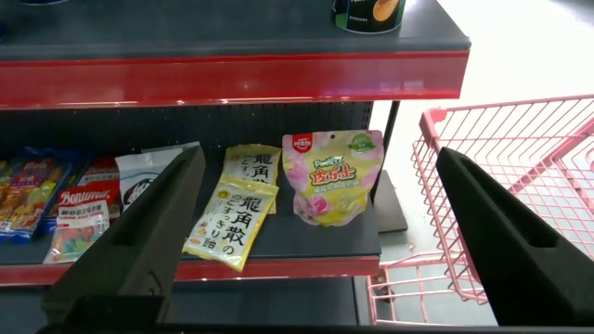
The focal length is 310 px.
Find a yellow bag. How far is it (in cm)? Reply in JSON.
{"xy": [225, 230], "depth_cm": 58.2}
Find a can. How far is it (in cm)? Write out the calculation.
Pixel: (368, 17)
Edges: (332, 16), (402, 16)
Span in pixels = 402 - 332 = 70 px
True span ~ 6.0 cm
Distance = focal length * true span / span in pixels = 310 * 6.0 / 70 = 26.6 cm
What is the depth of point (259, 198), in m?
0.633
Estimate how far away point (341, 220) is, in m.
0.599
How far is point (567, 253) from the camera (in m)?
0.076
